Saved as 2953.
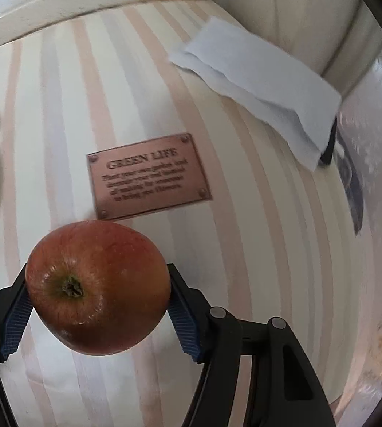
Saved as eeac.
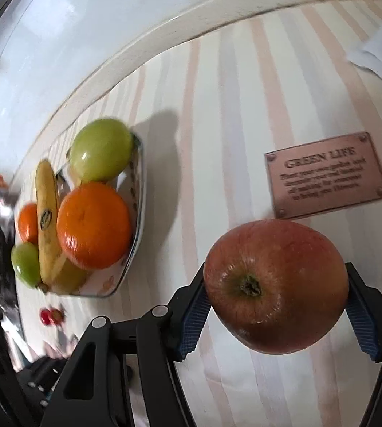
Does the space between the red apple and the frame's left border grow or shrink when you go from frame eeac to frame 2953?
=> shrink
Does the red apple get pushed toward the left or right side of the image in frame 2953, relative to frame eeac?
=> left
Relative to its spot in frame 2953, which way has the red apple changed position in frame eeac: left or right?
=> right
